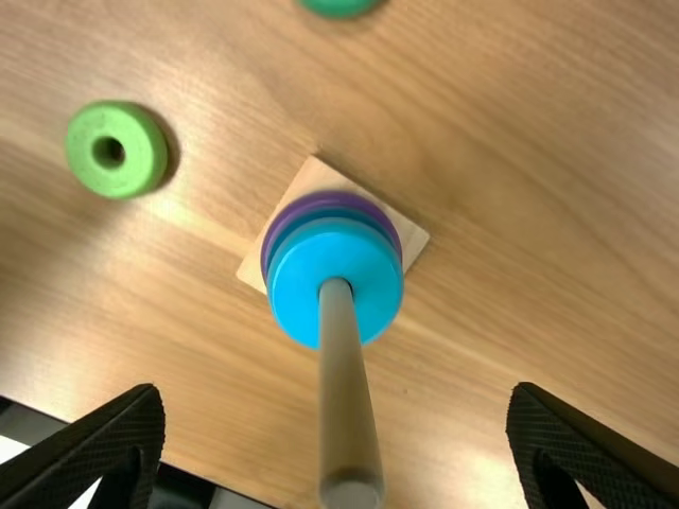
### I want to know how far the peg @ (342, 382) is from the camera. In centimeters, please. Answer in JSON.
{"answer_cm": 10.8}

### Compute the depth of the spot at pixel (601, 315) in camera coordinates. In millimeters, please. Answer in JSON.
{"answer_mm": 278}

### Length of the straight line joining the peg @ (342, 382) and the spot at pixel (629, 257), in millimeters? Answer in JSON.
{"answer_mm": 249}

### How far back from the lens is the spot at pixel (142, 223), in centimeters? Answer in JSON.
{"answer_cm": 25.2}

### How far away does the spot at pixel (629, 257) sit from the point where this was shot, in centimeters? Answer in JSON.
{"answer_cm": 26.5}

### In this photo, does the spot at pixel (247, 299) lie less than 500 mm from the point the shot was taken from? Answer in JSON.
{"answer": true}

